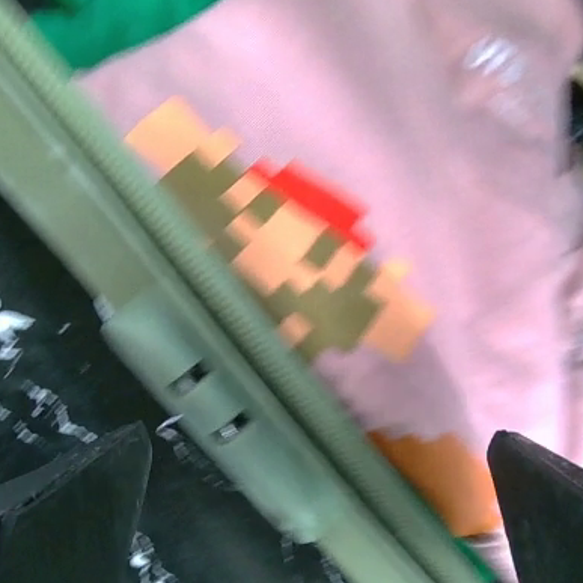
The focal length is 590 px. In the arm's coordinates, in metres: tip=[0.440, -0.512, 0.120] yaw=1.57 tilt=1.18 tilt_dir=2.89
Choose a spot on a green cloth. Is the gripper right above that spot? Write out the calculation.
Green cloth: at (92, 29)
Going straight down, the gripper lands at: (323, 441)
Gap right in the picture ≈ -0.063 m
Gap up in the picture ≈ 0.120 m
Picture right, in the arm's axes = (cos(yaw), sin(yaw)) = (cos(1.57), sin(1.57)) = (0.001, 1.000)
Picture up, in the arm's axes = (-sin(yaw), cos(yaw)) = (-1.000, 0.001)
Move = gap right × picture right + gap up × picture up = -0.063 × (0.001, 1.000) + 0.120 × (-1.000, 0.001) = (-0.120, -0.063) m
Goal = tip + move = (0.440, -0.512) + (-0.120, -0.063) = (0.320, -0.575) m
Distance to move = √((-0.120)² + (-0.063)²) = 0.136 m
Lined up (within 0.02 m)? 0.136 ≥ 0.02, so no
